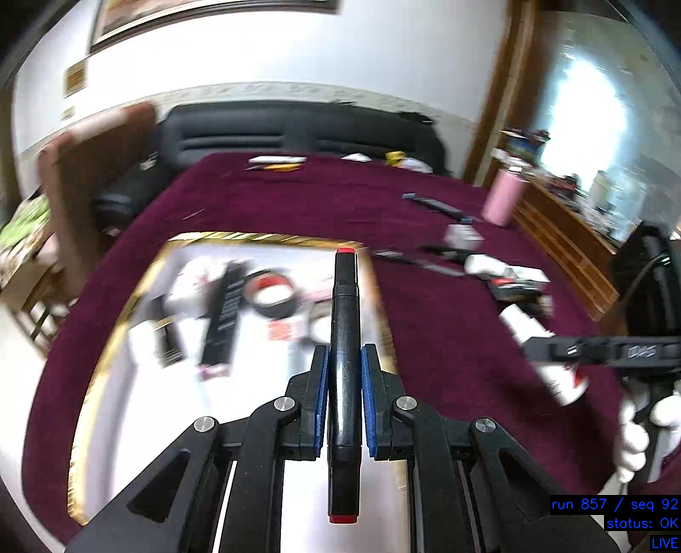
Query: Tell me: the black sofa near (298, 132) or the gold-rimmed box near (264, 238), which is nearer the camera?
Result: The gold-rimmed box.
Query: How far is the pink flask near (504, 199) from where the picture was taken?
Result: 50.6 centimeters.
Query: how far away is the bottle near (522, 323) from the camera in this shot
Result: 27.8 centimeters.
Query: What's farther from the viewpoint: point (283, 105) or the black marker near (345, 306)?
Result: Point (283, 105).
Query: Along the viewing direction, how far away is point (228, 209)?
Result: 39.2 centimeters.
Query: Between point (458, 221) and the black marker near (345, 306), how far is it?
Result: 47.7 centimeters.
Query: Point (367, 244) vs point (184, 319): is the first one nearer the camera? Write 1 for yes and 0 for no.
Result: 0
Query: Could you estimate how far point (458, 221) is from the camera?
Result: 51.0 centimeters.
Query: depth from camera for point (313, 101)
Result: 131.9 centimeters.
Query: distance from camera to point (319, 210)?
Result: 43.3 centimeters.
